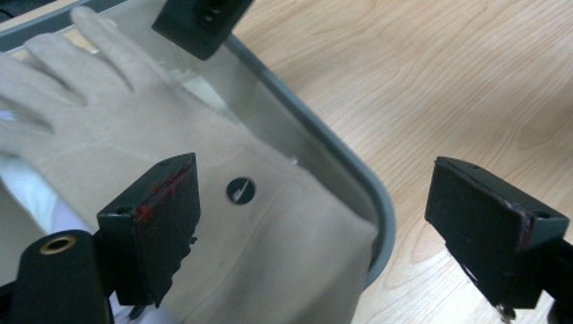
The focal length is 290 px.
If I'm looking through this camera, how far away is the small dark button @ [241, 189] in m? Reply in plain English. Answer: It's 0.141m away.
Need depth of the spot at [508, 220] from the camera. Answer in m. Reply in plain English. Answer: It's about 0.068m away.
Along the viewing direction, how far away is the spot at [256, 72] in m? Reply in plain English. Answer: About 0.186m from the camera.
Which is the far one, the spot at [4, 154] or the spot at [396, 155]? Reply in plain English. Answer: Probably the spot at [396, 155].
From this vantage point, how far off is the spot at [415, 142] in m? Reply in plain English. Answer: 0.259m from the camera.
